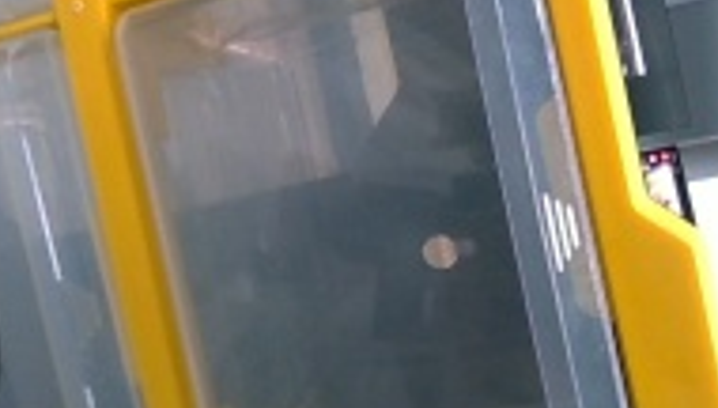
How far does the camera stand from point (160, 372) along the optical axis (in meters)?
0.17

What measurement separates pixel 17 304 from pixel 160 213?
0.04 meters

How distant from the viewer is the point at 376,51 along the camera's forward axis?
155mm

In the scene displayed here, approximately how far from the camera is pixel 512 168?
143 millimetres

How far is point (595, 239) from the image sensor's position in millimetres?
145

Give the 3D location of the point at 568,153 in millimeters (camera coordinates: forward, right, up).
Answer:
(143, 35, 9)

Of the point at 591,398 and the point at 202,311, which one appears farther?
the point at 202,311

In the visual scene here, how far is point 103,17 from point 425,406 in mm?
101

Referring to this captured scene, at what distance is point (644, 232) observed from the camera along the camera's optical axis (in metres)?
0.14

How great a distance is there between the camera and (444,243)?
0.16 metres

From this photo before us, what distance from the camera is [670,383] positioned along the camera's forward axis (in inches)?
5.67

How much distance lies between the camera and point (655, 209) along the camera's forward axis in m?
0.14

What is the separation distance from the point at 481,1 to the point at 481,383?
0.229 feet

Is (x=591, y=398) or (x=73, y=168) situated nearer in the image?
(x=591, y=398)

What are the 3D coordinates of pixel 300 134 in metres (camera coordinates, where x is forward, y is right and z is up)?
(0.160, -0.012, 0.014)

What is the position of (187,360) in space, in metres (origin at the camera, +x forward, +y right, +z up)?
(0.169, -0.036, -0.032)

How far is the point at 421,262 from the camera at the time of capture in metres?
0.16

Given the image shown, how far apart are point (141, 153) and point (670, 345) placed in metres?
0.11

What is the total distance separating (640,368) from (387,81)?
68 mm

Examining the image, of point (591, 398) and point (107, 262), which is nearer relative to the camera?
point (591, 398)
